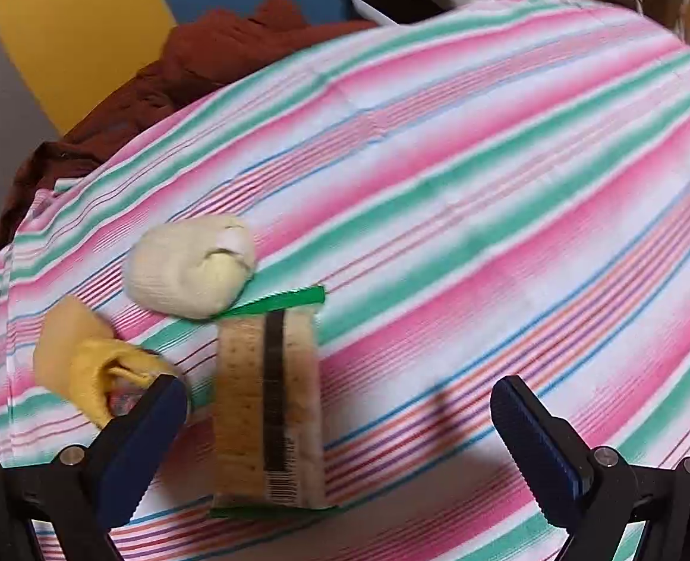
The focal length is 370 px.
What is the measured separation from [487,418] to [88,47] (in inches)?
35.64

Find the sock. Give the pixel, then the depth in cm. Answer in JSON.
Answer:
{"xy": [191, 267], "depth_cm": 16.9}

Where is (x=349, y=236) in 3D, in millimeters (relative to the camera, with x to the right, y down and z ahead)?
(3, -25, 204)

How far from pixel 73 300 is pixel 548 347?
0.257 meters

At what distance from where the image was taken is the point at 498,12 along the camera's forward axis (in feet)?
0.887

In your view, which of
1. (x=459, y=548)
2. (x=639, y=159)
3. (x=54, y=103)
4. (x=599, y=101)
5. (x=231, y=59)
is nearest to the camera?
(x=459, y=548)

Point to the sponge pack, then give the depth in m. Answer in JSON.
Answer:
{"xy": [268, 400], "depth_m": 0.154}

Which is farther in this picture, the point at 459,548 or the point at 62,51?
the point at 62,51

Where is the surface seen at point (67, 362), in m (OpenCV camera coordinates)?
(-0.156, 0.048, 0.159)

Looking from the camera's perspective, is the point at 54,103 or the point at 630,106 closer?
the point at 630,106

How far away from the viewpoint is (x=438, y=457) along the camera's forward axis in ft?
0.478

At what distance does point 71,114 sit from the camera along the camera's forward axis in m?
0.609

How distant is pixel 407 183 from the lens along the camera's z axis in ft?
0.691

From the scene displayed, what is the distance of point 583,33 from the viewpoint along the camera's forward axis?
250 mm

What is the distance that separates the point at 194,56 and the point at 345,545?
1.320 feet

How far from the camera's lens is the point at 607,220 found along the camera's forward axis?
0.570 ft

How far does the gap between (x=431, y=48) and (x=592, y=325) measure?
246 mm

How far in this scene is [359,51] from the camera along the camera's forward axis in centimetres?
26.3

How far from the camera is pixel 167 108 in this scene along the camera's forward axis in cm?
48.8
